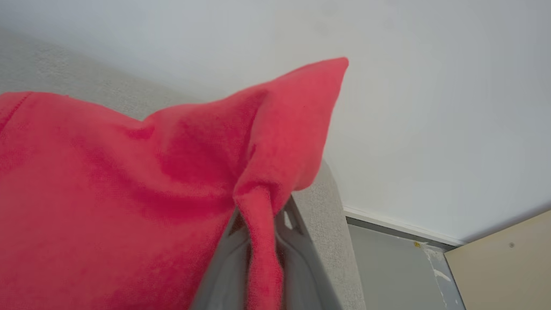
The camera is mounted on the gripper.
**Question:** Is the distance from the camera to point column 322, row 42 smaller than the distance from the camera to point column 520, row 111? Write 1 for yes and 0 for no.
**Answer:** 1

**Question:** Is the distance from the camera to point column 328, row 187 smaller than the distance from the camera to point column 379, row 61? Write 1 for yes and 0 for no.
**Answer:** 1

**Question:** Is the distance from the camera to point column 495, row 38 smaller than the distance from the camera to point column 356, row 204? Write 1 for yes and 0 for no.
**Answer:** 1

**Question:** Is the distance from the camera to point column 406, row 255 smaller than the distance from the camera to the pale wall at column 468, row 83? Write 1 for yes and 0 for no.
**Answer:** 0

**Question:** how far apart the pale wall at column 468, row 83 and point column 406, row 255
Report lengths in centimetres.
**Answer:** 54.4 cm

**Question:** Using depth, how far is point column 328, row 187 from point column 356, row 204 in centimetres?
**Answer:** 36.9 cm

